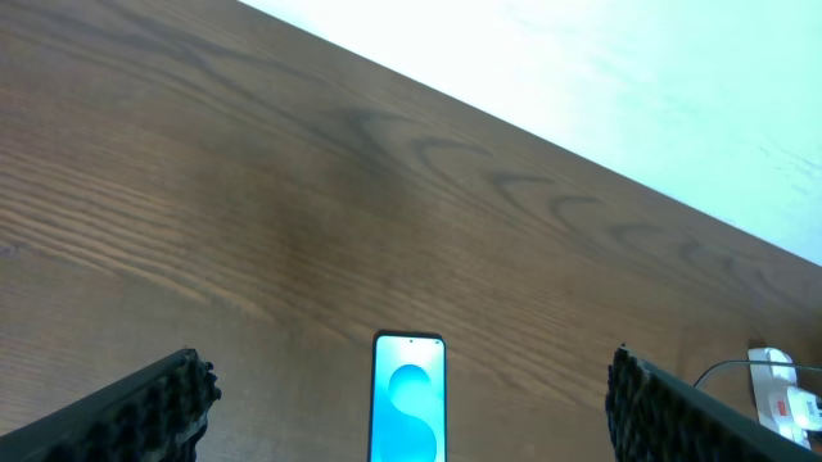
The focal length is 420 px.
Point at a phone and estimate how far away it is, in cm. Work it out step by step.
Position in the image: (406, 430)
Edge pixels: (371, 396), (446, 396)
Size in pixels = 446 − 371 = 75 px
Real size ≈ 7.4 cm
Depth = focal length × real size ÷ size in pixels = 420 × 7.4 ÷ 75 = 41.4 cm
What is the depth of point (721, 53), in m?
0.44
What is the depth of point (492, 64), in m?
0.51
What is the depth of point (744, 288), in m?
0.65
